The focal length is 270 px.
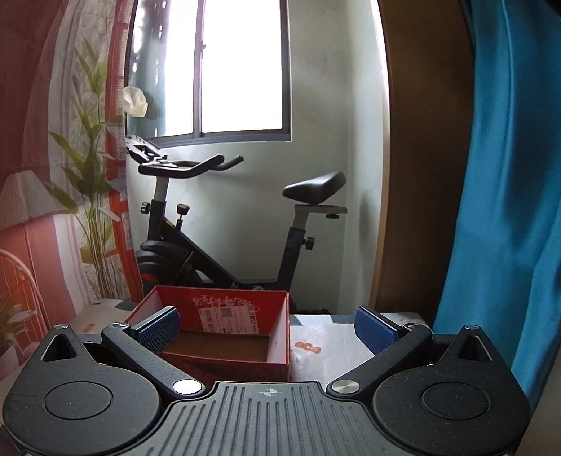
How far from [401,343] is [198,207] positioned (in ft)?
4.436

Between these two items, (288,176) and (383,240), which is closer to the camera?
(383,240)

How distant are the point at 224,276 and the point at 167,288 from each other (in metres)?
0.541

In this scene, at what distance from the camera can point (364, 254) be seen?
0.963m

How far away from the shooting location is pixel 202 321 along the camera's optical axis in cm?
58.2

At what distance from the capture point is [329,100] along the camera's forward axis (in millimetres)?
1196

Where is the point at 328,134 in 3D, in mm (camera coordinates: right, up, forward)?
(234, 454, 1235)

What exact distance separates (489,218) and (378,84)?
1.979ft

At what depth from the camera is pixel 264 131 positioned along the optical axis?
1380 mm

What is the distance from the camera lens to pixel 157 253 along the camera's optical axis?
3.532ft

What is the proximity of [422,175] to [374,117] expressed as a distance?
0.941 ft

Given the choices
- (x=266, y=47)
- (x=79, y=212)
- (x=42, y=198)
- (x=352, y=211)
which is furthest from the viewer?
(x=266, y=47)

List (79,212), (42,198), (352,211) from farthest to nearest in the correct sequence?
(352,211)
(79,212)
(42,198)

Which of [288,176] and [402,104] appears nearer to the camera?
[402,104]

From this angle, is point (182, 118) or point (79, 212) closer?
point (79, 212)

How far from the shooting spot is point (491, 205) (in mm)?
341

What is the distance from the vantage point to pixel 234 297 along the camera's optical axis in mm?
570

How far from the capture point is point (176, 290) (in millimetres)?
571

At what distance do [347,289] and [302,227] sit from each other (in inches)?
16.71

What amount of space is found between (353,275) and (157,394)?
1136 mm

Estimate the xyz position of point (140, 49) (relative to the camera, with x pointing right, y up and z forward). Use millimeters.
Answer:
(-882, 1190, 1296)

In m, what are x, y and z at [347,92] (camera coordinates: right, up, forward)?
(0.330, 0.666, 1.175)

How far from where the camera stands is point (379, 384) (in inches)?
2.33
